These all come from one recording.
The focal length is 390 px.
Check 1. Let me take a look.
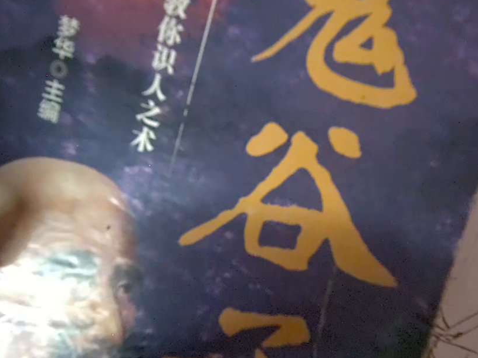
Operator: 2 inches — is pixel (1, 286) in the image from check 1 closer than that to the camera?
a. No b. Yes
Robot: a
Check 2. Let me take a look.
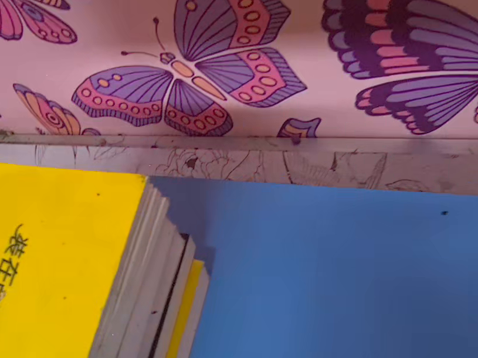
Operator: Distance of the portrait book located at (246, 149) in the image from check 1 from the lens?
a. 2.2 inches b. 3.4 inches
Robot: b
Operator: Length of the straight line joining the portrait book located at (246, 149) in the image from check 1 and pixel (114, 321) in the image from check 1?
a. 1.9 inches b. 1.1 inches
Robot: a
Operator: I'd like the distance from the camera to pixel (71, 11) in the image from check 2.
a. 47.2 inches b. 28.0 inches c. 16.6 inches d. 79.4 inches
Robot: c
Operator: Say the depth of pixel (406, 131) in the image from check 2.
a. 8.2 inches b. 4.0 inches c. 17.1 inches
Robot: c
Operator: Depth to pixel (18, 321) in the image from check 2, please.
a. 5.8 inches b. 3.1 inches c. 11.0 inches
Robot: a
